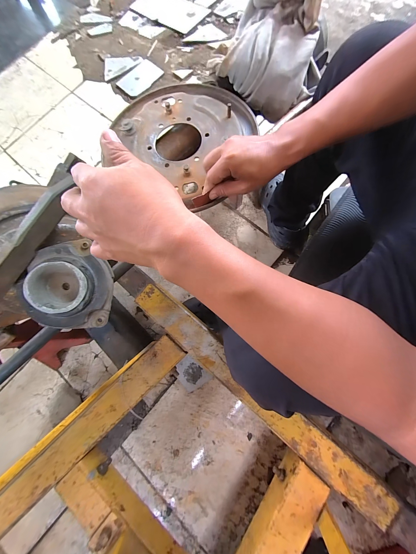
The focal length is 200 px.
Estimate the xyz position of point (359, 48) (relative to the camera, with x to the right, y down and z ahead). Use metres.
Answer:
(0.217, -0.329, 0.295)

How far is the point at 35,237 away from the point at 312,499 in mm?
668

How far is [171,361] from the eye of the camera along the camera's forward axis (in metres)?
0.490

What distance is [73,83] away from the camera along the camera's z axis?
903 millimetres

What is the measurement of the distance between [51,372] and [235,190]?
2.493 ft

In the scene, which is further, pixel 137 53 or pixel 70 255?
pixel 137 53

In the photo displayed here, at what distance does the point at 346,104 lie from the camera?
23.9cm

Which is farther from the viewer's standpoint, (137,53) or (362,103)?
(137,53)

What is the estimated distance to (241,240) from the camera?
2.372ft

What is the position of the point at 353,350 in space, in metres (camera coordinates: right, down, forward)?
(0.096, 0.049, 0.135)

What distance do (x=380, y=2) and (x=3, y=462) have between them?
205.9 cm

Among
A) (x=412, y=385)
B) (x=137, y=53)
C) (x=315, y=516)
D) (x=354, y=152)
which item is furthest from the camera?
(x=137, y=53)

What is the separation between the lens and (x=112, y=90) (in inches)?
35.43

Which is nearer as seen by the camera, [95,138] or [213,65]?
[213,65]

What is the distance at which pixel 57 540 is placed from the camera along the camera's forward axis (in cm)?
52.3

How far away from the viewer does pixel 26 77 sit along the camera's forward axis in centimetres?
90.9

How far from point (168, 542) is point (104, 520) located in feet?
0.493

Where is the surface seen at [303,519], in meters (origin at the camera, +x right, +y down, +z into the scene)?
(0.181, 0.461, 0.389)

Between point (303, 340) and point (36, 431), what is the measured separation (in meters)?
0.821

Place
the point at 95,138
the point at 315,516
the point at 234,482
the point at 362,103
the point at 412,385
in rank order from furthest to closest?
the point at 95,138 > the point at 234,482 > the point at 315,516 > the point at 362,103 > the point at 412,385

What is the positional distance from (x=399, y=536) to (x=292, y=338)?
56.7 cm

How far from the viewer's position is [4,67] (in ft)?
3.060

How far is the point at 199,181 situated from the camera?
1.210 ft
